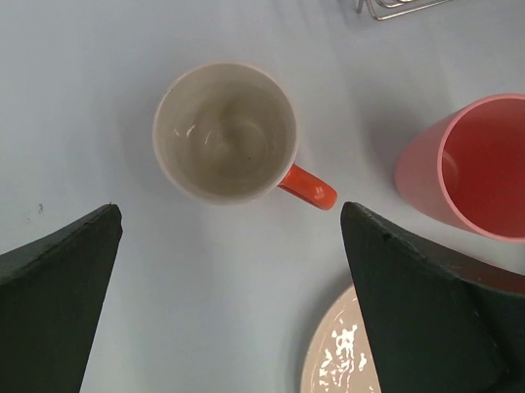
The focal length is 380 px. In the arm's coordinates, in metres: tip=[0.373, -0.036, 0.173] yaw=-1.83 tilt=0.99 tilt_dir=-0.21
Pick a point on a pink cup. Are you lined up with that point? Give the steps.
Pink cup: pixel (490, 165)
Spot straight below the gripper: (247, 210)
Error right in the image ≈ 0.170 m
Error up in the image ≈ 0.030 m
Image right, in the arm's axes = (cos(yaw), sin(yaw)) = (cos(-1.83), sin(-1.83)) = (-0.256, -0.967)
Image up, in the arm's axes = (-sin(yaw), cos(yaw)) = (0.967, -0.256)
Move = error right × image right + error up × image up = 0.170 × (-0.256, -0.967) + 0.030 × (0.967, -0.256) = (-0.015, -0.172) m
New position = tip + move = (0.373, -0.036) + (-0.015, -0.172) = (0.358, -0.208) m
Distance to move = √((-0.015)² + (-0.172)²) = 0.173 m
Lined up (within 0.02 m)? 0.173 ≥ 0.02, so no
